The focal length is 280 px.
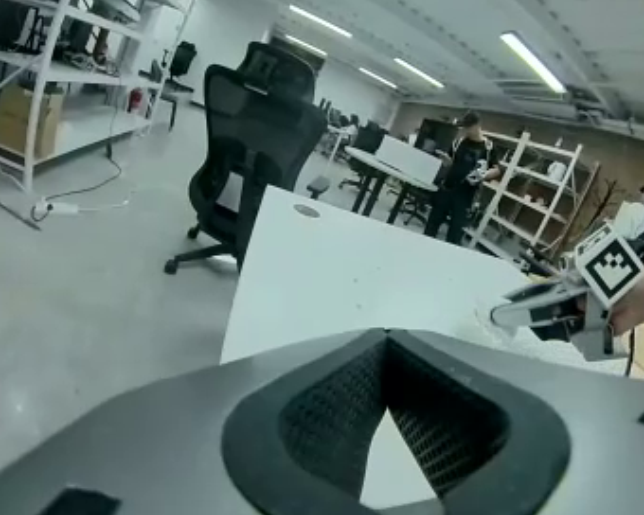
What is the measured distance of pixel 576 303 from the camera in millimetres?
265

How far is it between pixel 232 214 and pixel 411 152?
1746mm

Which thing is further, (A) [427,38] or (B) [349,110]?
(B) [349,110]

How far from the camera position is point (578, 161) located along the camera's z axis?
2826 millimetres

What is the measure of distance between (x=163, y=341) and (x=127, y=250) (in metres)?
0.599

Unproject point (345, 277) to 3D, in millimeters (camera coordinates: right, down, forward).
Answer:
(33, 29, 418)

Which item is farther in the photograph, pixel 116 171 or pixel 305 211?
pixel 116 171

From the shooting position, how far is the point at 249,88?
86.6cm

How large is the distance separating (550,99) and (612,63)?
53.25 inches

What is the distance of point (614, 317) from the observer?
24.2cm

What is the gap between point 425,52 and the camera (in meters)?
3.974

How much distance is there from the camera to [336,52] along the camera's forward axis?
4.441 metres

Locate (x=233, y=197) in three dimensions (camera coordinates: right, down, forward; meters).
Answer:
(-0.365, -0.234, 1.164)

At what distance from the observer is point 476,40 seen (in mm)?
2873

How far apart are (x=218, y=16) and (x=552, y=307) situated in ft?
21.595

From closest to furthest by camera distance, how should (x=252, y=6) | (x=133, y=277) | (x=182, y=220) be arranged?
(x=133, y=277) → (x=182, y=220) → (x=252, y=6)

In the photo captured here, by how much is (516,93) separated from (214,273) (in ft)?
16.202

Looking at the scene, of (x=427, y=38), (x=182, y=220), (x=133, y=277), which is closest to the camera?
(x=133, y=277)

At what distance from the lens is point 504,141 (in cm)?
380.6

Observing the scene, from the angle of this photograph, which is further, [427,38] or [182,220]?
[427,38]

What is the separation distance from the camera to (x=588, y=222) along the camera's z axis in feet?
9.107

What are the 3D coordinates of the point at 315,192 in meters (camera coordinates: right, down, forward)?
(-0.037, -0.311, 1.361)

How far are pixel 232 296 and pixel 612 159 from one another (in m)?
4.570
